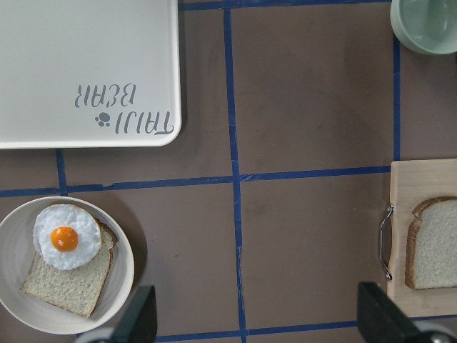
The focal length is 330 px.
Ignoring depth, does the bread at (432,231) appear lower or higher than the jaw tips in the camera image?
higher

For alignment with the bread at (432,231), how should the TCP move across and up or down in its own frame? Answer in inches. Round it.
11 inches right, then 2 inches down

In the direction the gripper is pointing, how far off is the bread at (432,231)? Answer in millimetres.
307 millimetres

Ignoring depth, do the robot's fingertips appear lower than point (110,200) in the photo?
yes

